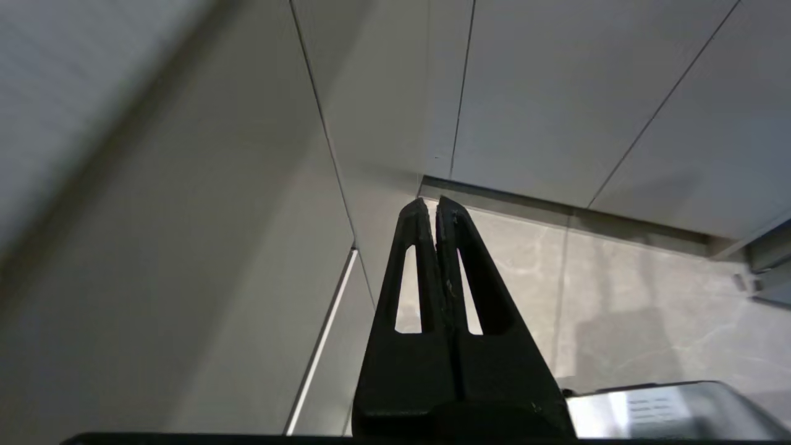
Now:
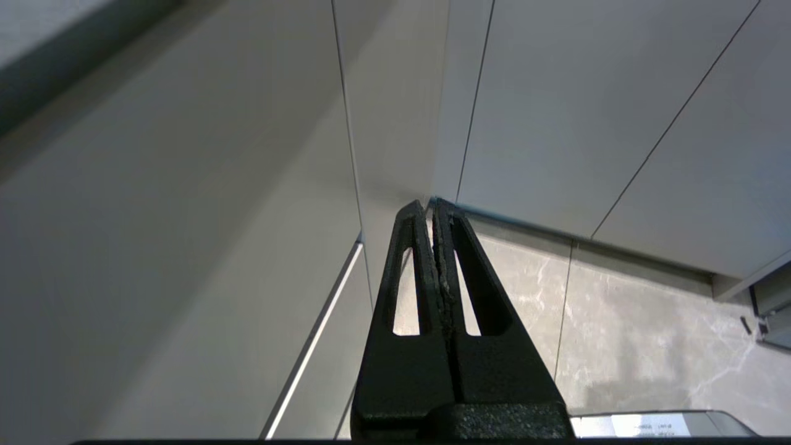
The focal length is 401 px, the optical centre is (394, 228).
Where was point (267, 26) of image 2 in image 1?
[229, 94]
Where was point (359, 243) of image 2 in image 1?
[355, 250]
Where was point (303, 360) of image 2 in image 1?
[307, 377]
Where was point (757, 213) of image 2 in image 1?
[754, 178]
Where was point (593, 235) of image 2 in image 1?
[590, 204]
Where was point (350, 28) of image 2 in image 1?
[322, 55]
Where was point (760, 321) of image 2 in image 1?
[755, 278]
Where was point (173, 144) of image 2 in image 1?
[143, 255]
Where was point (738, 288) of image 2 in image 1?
[734, 248]
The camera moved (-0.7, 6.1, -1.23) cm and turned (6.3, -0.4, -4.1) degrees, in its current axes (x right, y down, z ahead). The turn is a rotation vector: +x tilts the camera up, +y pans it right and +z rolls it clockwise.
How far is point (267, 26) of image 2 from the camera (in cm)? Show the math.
In image 1: (229, 94)
Lens distortion: small
Corrected for the turn = (229, 94) rotated by (-6.3, 0.4, 4.1) degrees = (245, 131)
Parallax in y = 131 - 26 = 105 px
Pixels from centre = 131 - 228 = -97 px
Depth = (focal length * move down - pixels from centre * move ahead) / parallax = (401 * 6.1 - (-97) * (-1.23)) / 105 = (2446.1 - 119.31) / 105 = 2326.79 / 105 = 22.2 cm
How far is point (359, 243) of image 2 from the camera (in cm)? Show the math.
In image 1: (355, 250)
Lens distortion: small
Corrected for the turn = (355, 250) rotated by (-6.3, 0.4, 4.1) degrees = (354, 292)
Parallax in y = 292 - 243 = 49 px
Pixels from centre = 292 - 228 = 64 px
Depth = (focal length * move down - pixels from centre * move ahead) / parallax = (401 * 6.1 - 64 * (-1.23)) / 49 = (2446.1 - (-78.72)) / 49 = 2524.82 / 49 = 51.5 cm
